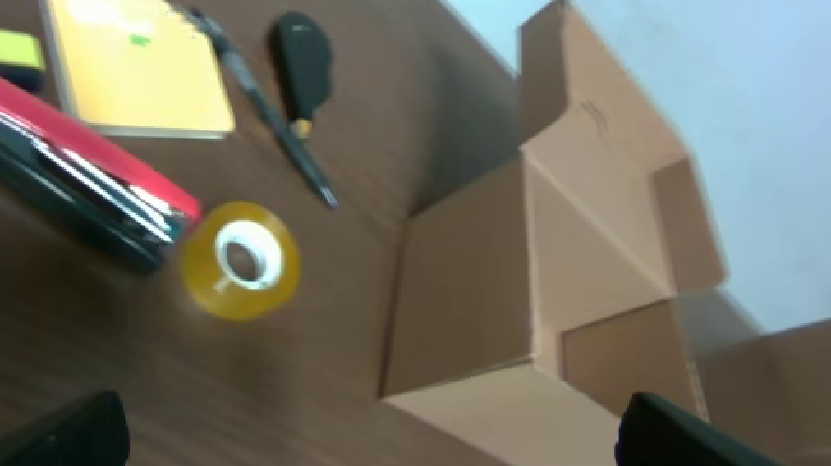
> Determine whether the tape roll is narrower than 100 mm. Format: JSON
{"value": true}
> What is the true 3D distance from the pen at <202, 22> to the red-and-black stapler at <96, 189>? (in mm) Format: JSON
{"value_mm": 137}
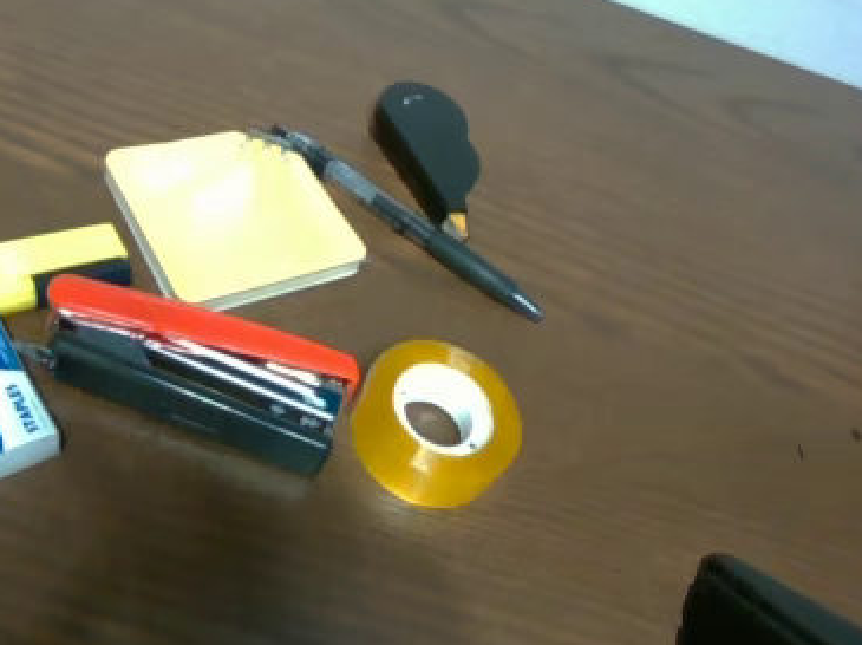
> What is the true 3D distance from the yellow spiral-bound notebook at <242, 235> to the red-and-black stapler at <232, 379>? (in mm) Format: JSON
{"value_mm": 71}
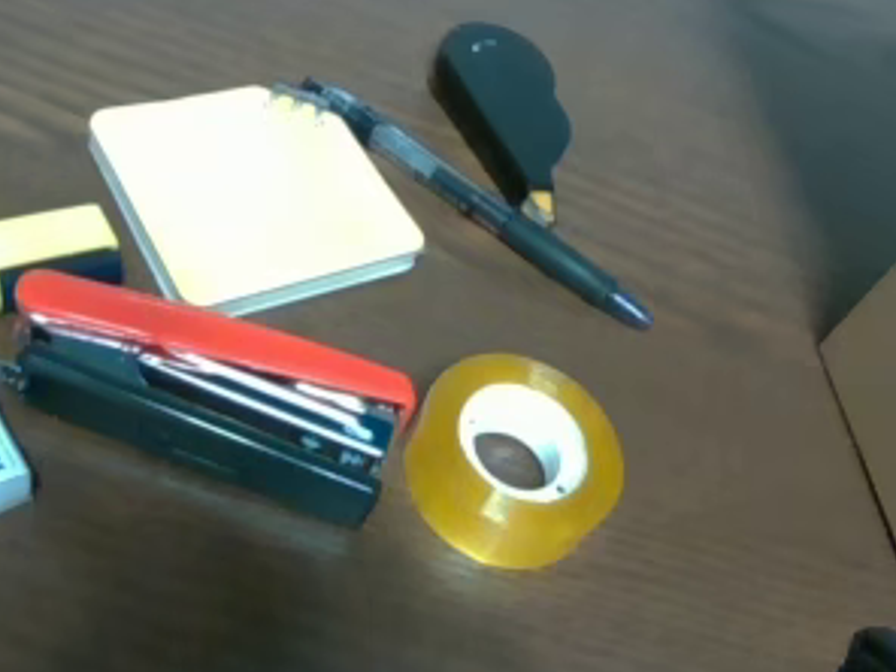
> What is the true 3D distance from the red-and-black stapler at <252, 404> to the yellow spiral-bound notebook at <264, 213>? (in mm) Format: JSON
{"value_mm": 74}
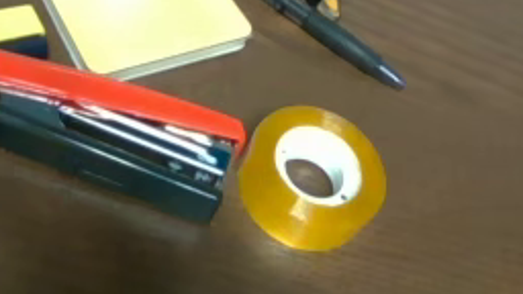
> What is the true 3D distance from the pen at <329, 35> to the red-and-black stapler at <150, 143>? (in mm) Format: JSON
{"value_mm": 122}
